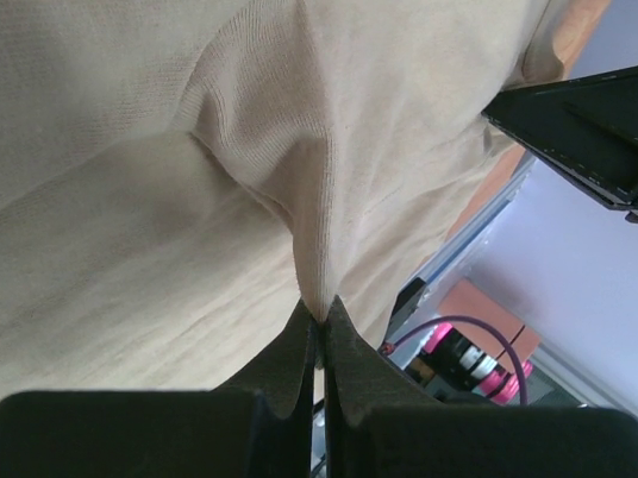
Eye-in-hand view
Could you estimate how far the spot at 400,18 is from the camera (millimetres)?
Approximately 128mm.
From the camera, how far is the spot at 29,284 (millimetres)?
About 90mm from the camera.
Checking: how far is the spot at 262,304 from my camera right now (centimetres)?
It's roughly 18.8cm from the lens.
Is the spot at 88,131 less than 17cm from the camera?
Yes
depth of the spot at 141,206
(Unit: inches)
3.9in.
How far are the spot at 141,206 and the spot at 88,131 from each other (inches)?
My estimate is 1.0in.
